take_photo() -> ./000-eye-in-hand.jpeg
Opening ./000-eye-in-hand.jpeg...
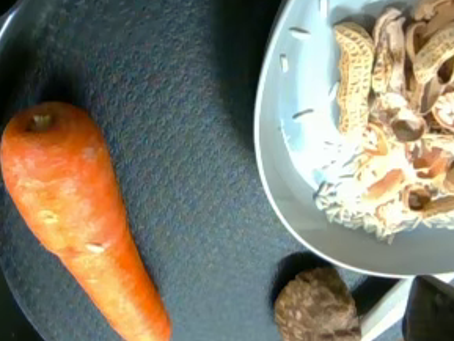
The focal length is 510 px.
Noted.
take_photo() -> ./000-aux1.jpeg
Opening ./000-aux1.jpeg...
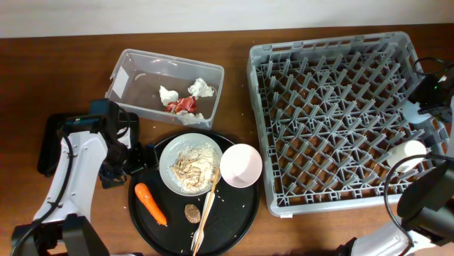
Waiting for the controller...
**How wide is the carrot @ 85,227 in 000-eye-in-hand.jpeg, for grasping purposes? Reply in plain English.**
The carrot @ 85,227 in 000-eye-in-hand.jpeg: about 0.028 m.

